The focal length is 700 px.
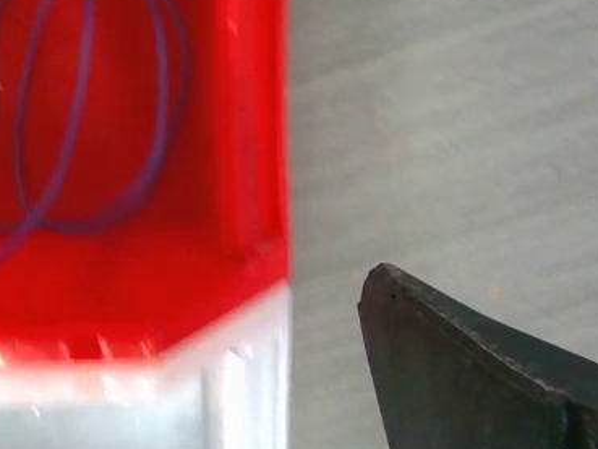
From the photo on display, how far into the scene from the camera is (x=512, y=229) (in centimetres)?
26.0

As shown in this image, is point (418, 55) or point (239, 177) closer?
point (239, 177)

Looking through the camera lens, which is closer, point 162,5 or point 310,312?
point 162,5

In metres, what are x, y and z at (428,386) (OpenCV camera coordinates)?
(0.020, 0.025, 0.117)

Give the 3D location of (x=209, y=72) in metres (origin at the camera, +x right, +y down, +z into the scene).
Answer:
(-0.025, -0.043, 0.194)

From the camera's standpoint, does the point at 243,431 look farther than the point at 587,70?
No

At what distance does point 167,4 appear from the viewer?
21.3 centimetres

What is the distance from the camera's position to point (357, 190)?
246 mm

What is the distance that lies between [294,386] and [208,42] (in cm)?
13.2

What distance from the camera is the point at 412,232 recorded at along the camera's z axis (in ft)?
0.833

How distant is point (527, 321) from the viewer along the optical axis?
0.893 feet

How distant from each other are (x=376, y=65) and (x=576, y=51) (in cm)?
6.6

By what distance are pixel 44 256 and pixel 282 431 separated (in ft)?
0.310

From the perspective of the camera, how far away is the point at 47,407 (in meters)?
0.247

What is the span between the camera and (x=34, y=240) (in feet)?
0.706

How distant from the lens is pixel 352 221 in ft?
0.815

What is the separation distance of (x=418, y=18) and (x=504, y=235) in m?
0.082

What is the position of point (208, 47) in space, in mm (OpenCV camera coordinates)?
(-26, -50, 195)

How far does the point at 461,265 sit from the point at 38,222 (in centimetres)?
14.8

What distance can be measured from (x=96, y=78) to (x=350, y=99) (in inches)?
3.29

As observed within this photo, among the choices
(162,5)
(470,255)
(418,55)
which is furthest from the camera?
(470,255)

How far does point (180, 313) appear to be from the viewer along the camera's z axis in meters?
0.172

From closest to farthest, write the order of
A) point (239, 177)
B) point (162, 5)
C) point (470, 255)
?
point (239, 177) < point (162, 5) < point (470, 255)
